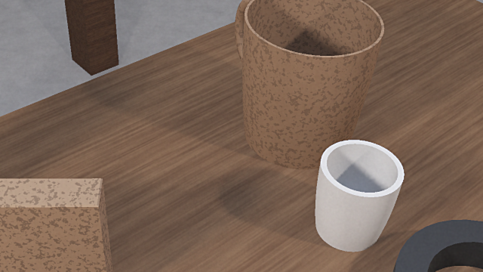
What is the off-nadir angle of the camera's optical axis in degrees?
50
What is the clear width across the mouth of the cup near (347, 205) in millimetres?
45
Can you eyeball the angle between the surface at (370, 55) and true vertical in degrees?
1
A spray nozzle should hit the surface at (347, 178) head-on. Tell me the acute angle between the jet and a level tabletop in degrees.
5
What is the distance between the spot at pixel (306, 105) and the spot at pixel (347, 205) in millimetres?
80
